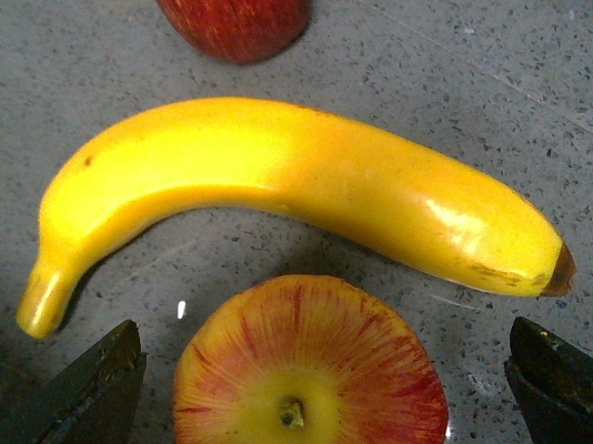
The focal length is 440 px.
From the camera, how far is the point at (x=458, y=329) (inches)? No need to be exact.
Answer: Approximately 6 inches
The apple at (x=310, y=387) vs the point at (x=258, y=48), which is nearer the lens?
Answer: The apple at (x=310, y=387)
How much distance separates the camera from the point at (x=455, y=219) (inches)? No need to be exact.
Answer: Approximately 5 inches
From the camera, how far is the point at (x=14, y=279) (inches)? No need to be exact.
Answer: Approximately 7 inches
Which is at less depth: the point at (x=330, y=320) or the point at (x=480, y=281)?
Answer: The point at (x=330, y=320)
